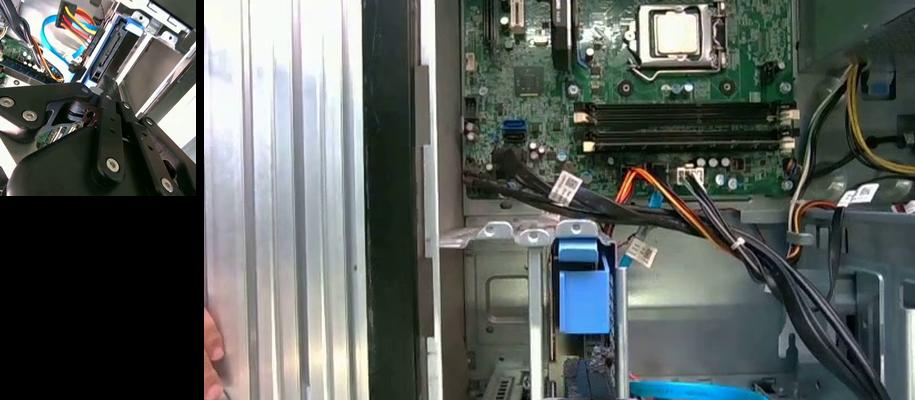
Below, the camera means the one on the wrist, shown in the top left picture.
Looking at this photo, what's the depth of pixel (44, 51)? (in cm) About 13 centimeters.
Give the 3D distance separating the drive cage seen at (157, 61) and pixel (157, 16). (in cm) About 11 centimeters.
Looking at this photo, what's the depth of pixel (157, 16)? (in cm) About 14 centimeters.
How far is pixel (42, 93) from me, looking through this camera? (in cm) About 9 centimeters.
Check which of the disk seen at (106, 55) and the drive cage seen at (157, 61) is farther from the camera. The drive cage.
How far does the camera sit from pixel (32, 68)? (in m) About 0.31 meters.
